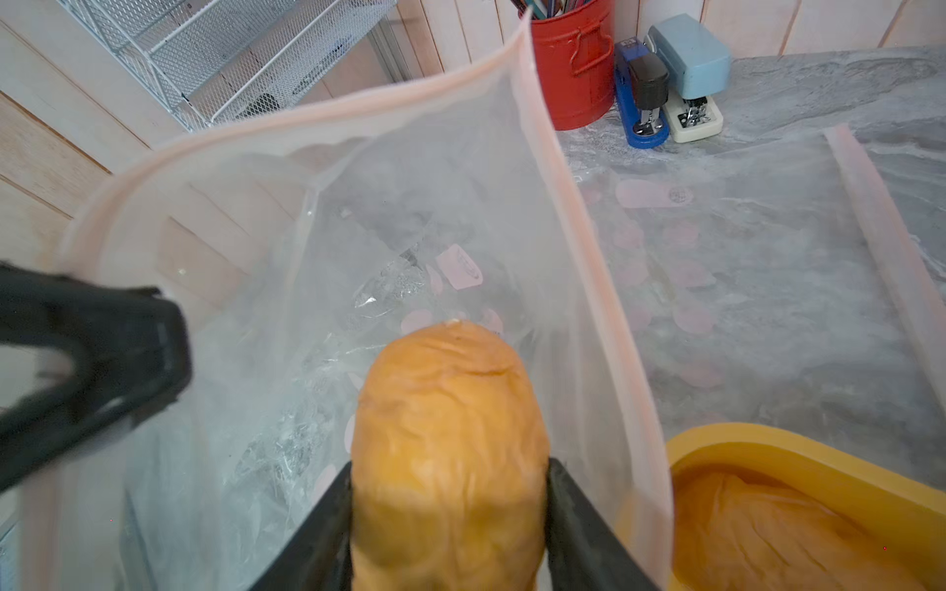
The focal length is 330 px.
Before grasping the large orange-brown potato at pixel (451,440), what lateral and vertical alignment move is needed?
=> Jog 0 cm left and 3 cm up.
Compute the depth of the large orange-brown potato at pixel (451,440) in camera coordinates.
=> Its depth is about 7 cm.
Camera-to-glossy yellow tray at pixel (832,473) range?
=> I'd say 13 cm.
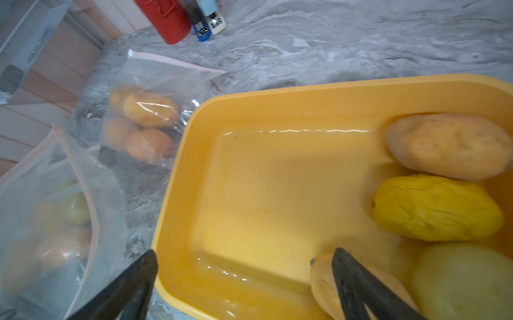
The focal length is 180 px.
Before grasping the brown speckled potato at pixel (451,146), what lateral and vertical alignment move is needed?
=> Jog 18 cm right and 3 cm up.
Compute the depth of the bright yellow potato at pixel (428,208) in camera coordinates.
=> Its depth is about 16 cm.
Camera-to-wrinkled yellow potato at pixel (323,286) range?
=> I'd say 17 cm.
